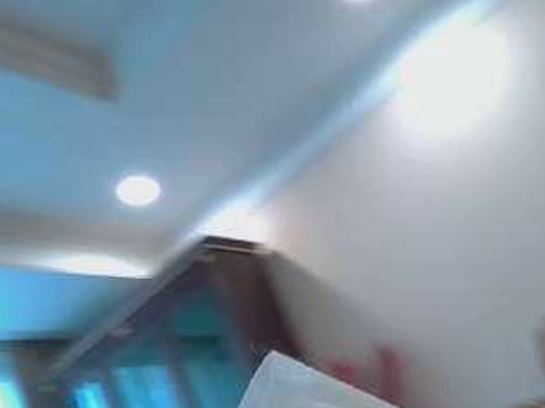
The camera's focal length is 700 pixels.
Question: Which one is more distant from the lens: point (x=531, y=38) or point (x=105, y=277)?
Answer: Point (x=105, y=277).

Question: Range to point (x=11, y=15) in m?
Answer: 2.70 meters.

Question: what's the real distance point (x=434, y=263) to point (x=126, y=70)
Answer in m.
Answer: 1.56 meters.

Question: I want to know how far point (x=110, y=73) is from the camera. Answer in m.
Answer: 3.08 meters.

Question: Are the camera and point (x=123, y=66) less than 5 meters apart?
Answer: Yes.

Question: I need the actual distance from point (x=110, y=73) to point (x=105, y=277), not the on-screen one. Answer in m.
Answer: 1.30 meters.

